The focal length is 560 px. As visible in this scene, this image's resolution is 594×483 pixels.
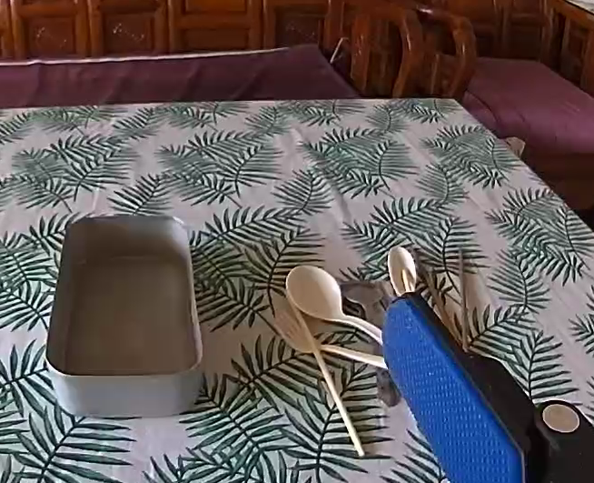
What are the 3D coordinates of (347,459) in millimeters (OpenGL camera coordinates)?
(47, -171, -418)

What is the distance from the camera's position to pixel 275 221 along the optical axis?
0.665m

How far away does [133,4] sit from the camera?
136.5 cm

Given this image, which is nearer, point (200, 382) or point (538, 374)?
point (200, 382)

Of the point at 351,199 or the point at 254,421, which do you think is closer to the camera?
the point at 254,421

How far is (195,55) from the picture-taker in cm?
140.6

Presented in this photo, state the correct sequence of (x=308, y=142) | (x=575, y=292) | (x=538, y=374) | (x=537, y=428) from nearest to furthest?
(x=537, y=428) < (x=538, y=374) < (x=575, y=292) < (x=308, y=142)

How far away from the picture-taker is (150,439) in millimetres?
407

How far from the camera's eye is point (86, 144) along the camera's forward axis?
0.764 m

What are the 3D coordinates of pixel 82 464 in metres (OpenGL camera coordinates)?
(-0.150, -0.174, -0.377)

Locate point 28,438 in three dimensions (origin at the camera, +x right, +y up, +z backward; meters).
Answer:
(-0.197, -0.163, -0.383)

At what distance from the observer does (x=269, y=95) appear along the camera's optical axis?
1238 mm

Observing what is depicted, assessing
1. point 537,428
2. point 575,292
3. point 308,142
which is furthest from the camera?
point 308,142

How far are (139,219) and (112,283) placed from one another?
0.232ft

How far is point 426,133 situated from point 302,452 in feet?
2.057

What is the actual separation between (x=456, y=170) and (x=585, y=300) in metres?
0.295

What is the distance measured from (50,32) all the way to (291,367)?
126.8 centimetres

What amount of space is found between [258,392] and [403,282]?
20.5 centimetres

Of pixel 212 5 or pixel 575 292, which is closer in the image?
pixel 575 292

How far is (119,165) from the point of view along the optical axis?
72.6 cm

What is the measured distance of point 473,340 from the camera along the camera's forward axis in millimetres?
537

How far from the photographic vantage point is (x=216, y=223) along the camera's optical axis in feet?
2.120

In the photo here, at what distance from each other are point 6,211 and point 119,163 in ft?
0.584
